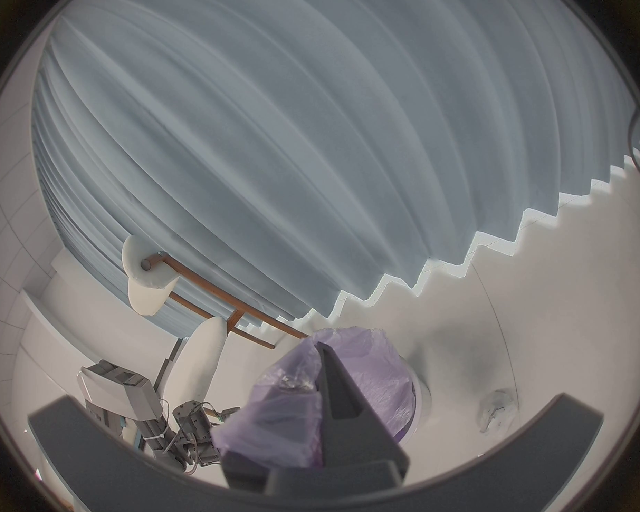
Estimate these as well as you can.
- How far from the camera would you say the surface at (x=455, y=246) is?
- 44.8 cm.
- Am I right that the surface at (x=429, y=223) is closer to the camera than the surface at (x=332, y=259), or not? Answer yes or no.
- Yes.
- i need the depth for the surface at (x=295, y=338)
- 82.1 cm.
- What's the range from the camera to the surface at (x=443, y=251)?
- 49.1 cm.
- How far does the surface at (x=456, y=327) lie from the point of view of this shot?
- 41.2 cm.
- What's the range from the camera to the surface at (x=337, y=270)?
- 57.9 cm.
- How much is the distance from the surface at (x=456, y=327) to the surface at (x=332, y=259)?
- 42.1 cm.
